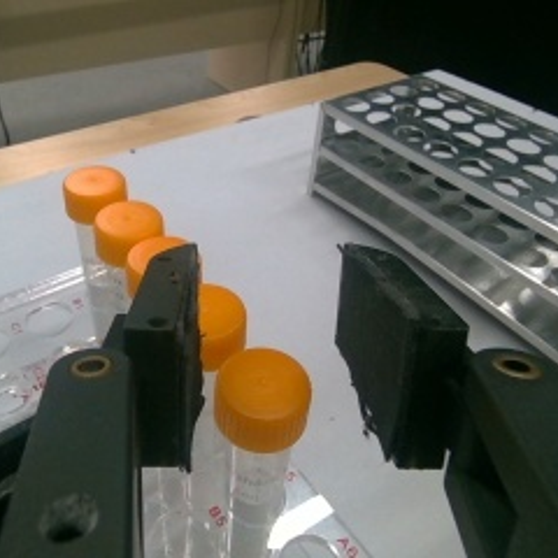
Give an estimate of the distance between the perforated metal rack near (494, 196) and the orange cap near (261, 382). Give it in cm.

About 20.9 centimeters

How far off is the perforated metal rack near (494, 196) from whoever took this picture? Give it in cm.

About 25.7 centimeters

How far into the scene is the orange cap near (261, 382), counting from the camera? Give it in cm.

About 10.8 centimeters

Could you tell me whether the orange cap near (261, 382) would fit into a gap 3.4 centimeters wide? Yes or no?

Yes

